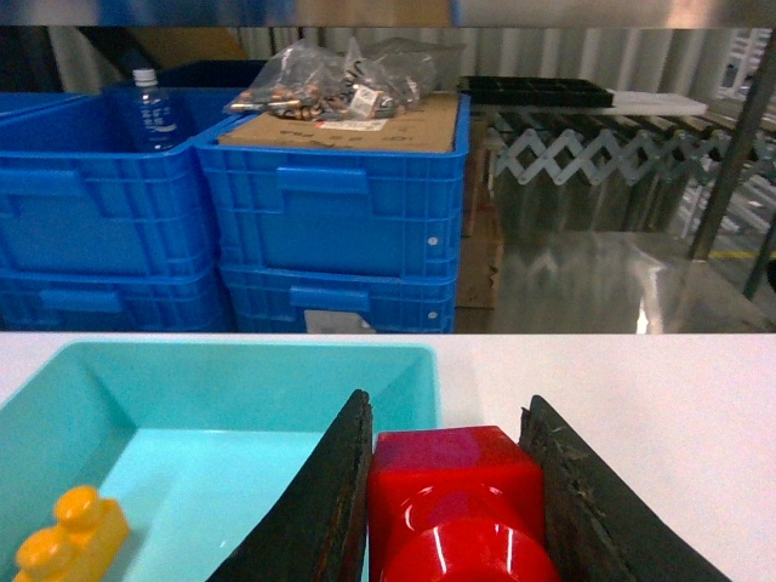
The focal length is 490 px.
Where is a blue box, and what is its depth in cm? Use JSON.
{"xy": [297, 209], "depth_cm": 58.5}
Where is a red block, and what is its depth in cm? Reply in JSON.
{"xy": [456, 500], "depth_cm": 7.9}
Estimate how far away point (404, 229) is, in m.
0.585
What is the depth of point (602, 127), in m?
1.431
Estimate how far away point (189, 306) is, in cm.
63.3
